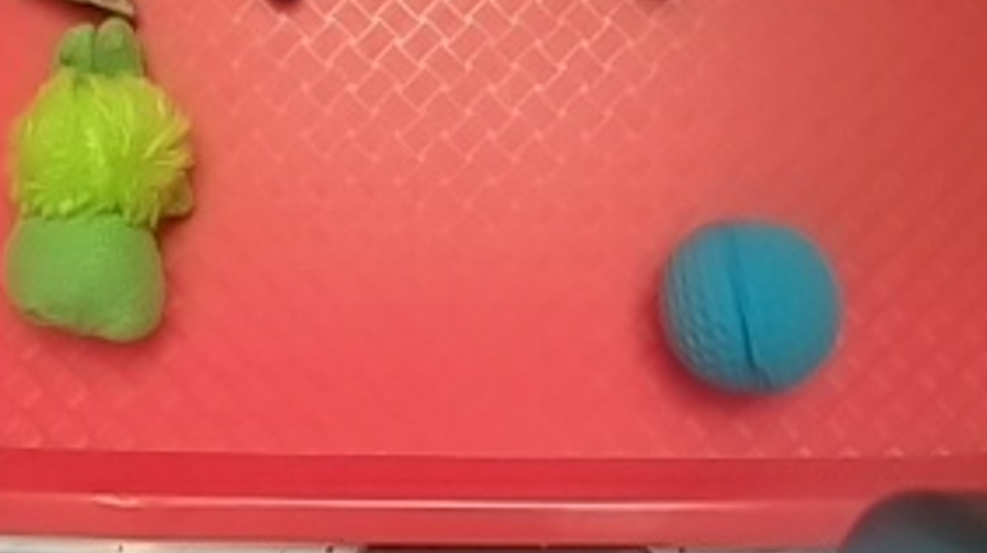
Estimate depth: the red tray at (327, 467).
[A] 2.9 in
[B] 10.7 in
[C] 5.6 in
[B]

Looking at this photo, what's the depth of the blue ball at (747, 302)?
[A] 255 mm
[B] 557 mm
[A]

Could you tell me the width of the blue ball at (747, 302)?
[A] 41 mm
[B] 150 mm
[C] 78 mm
[A]

